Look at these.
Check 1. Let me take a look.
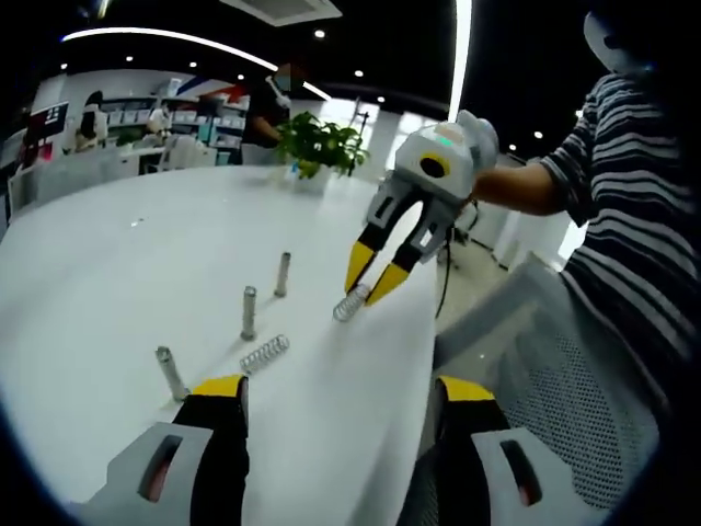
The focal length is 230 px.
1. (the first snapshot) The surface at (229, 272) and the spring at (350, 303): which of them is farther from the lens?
the surface at (229, 272)
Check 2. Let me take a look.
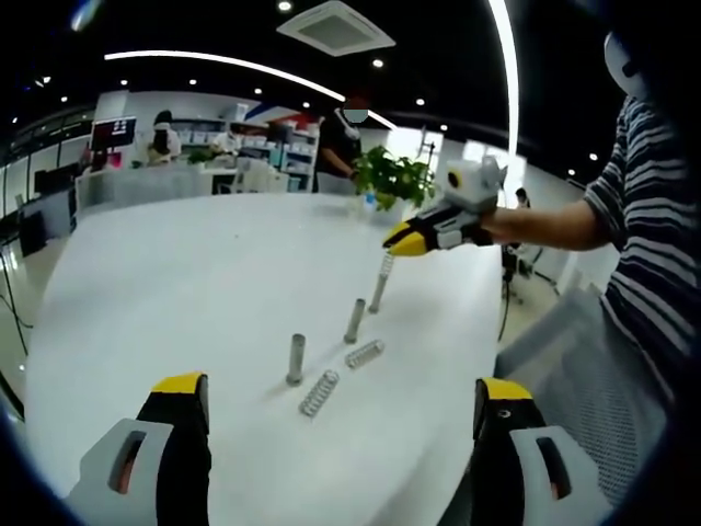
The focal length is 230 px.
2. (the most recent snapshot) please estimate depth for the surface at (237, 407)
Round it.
approx. 16 centimetres
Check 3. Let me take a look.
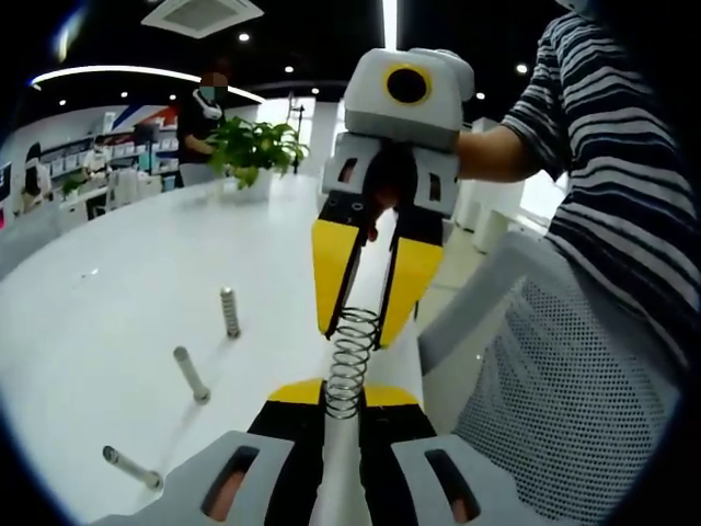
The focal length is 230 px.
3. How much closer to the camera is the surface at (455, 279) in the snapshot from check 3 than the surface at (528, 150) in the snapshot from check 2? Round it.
86 centimetres
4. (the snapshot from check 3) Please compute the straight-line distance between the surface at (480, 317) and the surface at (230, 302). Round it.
approx. 26 centimetres
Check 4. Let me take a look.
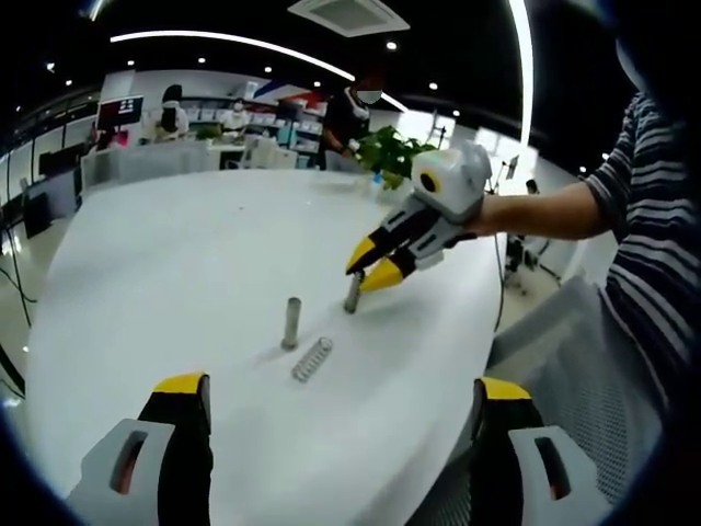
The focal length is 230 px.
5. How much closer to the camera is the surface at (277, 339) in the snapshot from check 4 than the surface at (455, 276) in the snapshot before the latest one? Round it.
209 centimetres
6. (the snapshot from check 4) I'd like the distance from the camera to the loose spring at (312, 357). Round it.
approx. 21 centimetres
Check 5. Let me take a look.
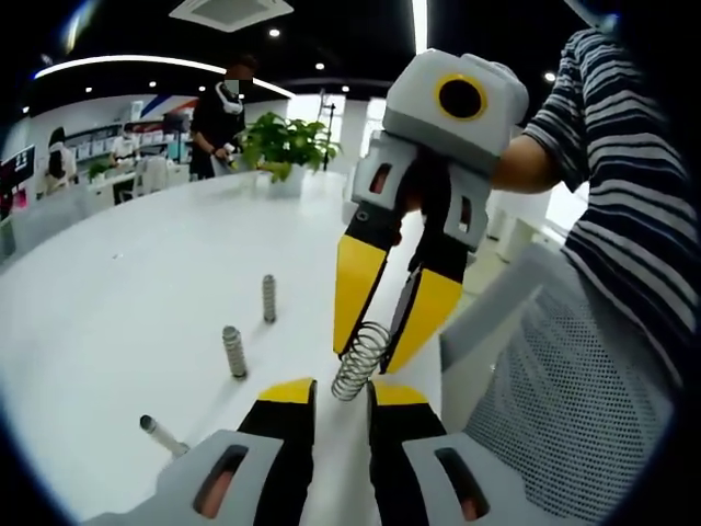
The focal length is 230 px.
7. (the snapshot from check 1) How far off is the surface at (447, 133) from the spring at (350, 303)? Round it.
approx. 17 centimetres
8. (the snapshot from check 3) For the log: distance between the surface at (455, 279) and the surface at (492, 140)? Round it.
approx. 220 centimetres
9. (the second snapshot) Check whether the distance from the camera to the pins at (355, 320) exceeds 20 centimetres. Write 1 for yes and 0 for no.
1
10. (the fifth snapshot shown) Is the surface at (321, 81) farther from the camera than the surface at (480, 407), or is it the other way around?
the surface at (321, 81)
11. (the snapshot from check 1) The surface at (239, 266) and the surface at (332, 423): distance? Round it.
approx. 25 centimetres
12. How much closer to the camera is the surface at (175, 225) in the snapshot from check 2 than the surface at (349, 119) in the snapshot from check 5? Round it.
361 centimetres
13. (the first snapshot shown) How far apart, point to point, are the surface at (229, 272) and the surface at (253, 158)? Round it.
approx. 132 centimetres
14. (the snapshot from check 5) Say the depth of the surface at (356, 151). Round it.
approx. 434 centimetres
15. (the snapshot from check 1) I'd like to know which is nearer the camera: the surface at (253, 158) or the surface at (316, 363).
the surface at (316, 363)
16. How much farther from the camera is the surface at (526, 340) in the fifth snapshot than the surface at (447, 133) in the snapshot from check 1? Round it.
3 centimetres
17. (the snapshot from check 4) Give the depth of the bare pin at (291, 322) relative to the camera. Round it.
approx. 20 centimetres
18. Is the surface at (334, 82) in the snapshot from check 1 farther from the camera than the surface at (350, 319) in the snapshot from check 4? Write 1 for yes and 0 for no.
1
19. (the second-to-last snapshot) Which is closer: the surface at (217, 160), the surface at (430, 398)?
the surface at (430, 398)
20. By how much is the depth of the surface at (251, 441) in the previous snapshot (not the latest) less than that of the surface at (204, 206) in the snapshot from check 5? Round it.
49 centimetres
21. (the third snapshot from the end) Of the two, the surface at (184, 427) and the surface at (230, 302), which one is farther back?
the surface at (230, 302)
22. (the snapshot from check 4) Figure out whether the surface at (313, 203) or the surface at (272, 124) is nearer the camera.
the surface at (313, 203)
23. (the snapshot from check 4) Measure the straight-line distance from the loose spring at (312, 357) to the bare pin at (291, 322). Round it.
approx. 4 centimetres
